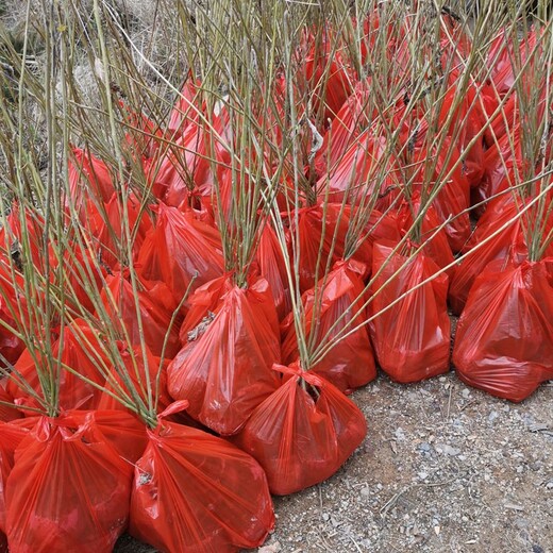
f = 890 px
Looking at this picture, how long is the red bag with knotted top at <229, 358>? Use a full sentence.
Answer: Along its longest axis, the red bag with knotted top at <229, 358> measures 1.1 ft.
how far away is the red bag with knotted top at <229, 358> from the camera in this shot
Use a full sentence.
Answer: The distance from the camera to the red bag with knotted top at <229, 358> comes out to 6.2 ft.
